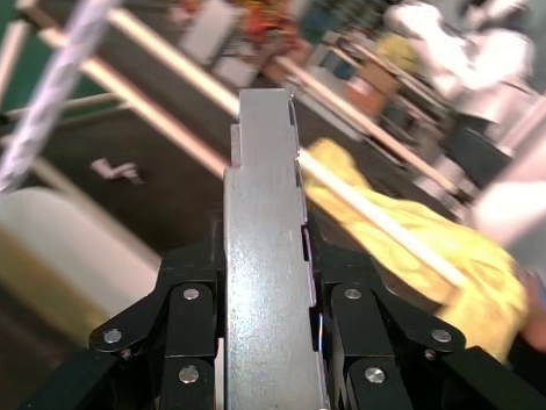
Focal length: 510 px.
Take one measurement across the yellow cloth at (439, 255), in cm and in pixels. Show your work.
Real size: about 53.6 cm
Endpoints: (317, 142), (519, 328)
Apparent size = sqrt((519 - 317)^2 + (328 - 142)^2) = 275 px
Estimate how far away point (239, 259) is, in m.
0.142
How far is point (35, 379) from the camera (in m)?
0.338
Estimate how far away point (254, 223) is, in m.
0.150
